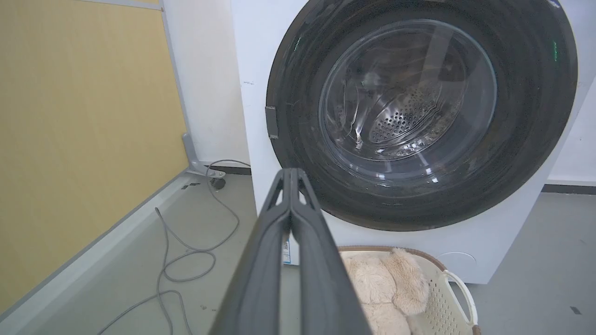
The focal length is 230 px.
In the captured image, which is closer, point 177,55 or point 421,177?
point 421,177

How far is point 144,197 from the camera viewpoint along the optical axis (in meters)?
0.906

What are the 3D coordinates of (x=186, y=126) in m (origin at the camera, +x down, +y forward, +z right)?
(-0.170, 1.106, -0.536)

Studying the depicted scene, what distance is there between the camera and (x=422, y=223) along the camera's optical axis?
0.478m

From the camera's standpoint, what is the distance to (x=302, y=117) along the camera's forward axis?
0.436m

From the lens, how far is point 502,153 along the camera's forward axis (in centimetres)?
39.5

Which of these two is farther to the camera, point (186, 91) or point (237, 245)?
point (186, 91)

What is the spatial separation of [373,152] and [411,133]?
8.8 cm

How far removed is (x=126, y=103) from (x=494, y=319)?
125.1 cm

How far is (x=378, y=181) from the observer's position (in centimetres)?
49.9

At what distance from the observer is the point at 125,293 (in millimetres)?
640

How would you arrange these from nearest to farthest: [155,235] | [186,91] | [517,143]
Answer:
[517,143] → [155,235] → [186,91]

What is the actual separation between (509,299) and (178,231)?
105.4cm

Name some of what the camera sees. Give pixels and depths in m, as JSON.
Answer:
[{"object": "door", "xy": [298, 153], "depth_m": 0.458}]

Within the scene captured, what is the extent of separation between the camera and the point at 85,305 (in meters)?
0.608

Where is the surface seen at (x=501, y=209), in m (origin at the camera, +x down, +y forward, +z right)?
(0.103, 0.469, 0.433)

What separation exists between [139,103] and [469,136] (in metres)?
1.008

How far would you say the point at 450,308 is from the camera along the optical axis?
0.449 m
